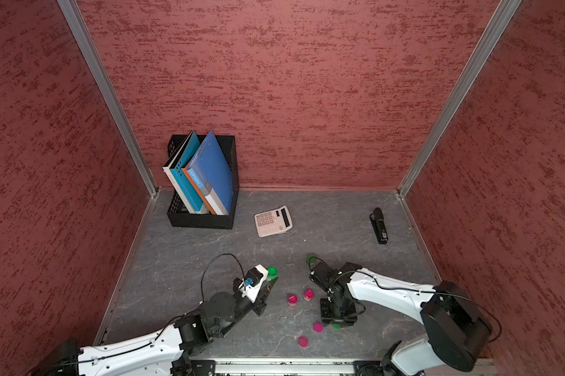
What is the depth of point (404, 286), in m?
0.523
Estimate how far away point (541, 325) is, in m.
0.640
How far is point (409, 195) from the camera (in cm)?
123.1
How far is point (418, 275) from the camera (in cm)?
96.2
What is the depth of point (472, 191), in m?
0.856
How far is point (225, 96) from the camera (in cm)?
92.3
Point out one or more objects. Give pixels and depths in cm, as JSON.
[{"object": "black stapler", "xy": [376, 218], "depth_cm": 109.7}, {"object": "pink paint jar", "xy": [292, 300], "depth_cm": 88.0}, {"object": "black mesh file holder", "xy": [178, 213], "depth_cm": 114.6}, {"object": "pink calculator", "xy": [278, 220], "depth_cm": 108.7}, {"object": "orange spine book", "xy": [198, 189], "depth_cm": 93.2}, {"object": "teal book", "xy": [173, 166], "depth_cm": 86.9}]
